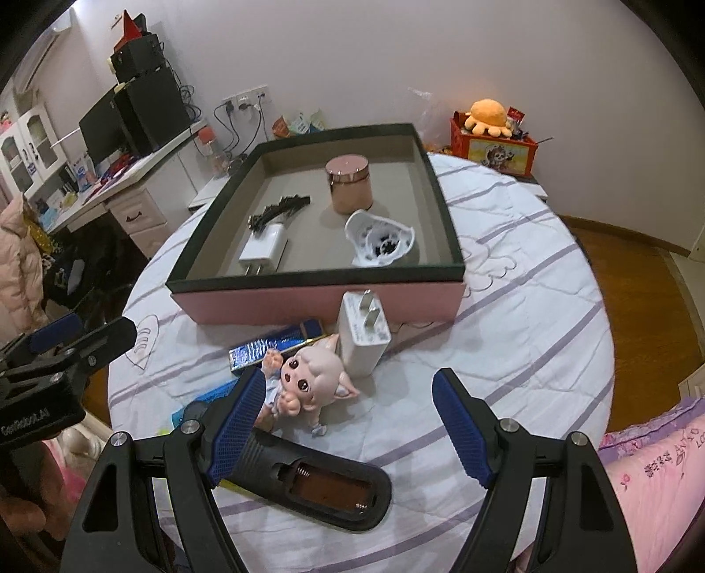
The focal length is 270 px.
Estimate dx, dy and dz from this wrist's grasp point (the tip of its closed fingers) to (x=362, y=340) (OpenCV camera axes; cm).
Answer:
(0.8, -1.5, 2.6)

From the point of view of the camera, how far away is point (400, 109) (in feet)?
3.023

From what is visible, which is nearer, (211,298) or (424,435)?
(424,435)

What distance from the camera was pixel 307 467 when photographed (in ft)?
0.464

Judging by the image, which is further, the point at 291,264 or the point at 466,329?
the point at 291,264

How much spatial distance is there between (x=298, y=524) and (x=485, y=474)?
0.134 metres

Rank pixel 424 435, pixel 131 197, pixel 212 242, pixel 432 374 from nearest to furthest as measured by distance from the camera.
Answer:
1. pixel 424 435
2. pixel 432 374
3. pixel 212 242
4. pixel 131 197

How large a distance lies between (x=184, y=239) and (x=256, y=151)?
6.54 inches

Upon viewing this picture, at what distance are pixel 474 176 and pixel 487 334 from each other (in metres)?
0.242

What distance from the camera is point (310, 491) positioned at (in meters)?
0.133

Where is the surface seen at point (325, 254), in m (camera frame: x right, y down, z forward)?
(-0.022, -0.046, 0.261)

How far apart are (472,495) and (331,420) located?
10.7 cm

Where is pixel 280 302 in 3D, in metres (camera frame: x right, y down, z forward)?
(-0.050, 0.000, 0.199)

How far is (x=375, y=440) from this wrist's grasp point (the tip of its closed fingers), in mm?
62

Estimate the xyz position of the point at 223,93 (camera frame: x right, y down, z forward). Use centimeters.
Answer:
(-58.3, -97.7, 89.4)

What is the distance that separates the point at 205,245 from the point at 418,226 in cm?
22.0

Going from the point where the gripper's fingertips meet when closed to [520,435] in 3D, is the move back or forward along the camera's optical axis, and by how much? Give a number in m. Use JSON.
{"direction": "back", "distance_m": 0.065}

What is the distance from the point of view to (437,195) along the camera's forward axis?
0.222 metres

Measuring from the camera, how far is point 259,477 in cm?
13.4

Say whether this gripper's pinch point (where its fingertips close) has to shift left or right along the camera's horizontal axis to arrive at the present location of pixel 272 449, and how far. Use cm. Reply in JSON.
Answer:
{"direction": "left", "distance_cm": 4.7}

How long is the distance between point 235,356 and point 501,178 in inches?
15.19

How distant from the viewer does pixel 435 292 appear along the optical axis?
0.577 feet

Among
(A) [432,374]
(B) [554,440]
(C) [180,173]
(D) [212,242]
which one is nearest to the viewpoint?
(B) [554,440]

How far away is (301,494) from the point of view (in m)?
0.131

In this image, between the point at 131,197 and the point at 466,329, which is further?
the point at 131,197

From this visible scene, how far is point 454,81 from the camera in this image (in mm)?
761

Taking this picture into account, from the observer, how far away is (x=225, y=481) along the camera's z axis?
5.83 inches
